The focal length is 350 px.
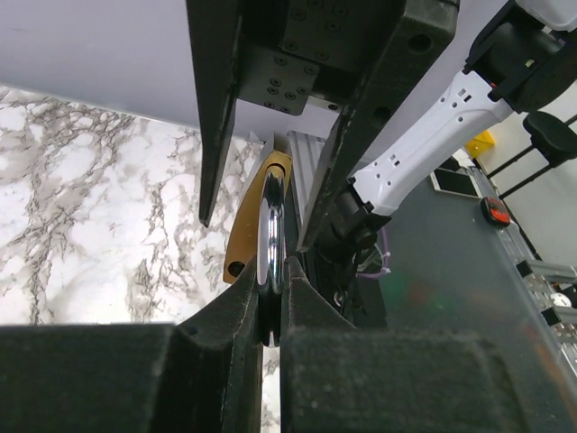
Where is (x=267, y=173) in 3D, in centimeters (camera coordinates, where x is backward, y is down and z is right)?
(-14.4, -1.9, -1.0)

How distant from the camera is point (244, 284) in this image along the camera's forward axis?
0.110 m

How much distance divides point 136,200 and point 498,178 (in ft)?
8.095

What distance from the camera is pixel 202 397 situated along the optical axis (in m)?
0.045

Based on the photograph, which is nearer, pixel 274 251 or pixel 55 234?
pixel 274 251

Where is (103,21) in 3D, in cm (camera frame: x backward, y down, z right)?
(-55.1, -31.5, -29.7)

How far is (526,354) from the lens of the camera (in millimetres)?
623

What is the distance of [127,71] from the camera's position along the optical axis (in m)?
0.616

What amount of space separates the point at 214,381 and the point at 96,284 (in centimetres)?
44.8

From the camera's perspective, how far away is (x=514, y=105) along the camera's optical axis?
1.203 ft

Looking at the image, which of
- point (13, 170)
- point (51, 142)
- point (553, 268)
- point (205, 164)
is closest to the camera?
point (205, 164)

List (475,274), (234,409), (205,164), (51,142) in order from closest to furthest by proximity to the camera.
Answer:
1. (234,409)
2. (205,164)
3. (51,142)
4. (475,274)

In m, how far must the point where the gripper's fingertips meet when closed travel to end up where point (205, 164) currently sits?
0.059

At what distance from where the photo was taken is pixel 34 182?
1.588 feet

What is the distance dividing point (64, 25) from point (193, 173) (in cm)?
30.2

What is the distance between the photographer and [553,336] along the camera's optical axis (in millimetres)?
678

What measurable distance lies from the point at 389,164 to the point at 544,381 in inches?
19.19

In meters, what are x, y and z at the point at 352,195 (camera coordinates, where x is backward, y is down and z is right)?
(-0.494, -0.036, 0.087)

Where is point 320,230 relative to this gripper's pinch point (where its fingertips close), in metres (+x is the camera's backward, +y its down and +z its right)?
(-0.416, -0.003, 0.053)

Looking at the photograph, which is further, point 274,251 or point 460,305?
point 460,305

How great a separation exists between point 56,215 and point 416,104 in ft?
2.195

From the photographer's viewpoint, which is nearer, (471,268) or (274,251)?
(274,251)

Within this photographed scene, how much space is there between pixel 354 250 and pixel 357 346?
51.8cm

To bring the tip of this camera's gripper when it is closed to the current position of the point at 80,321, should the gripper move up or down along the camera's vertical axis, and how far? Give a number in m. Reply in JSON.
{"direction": "down", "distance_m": 0.097}

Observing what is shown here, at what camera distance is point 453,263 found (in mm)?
698

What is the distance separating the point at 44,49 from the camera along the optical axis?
57.5cm

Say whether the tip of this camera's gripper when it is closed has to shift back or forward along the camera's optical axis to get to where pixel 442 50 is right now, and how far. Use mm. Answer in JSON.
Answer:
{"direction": "back", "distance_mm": 21}
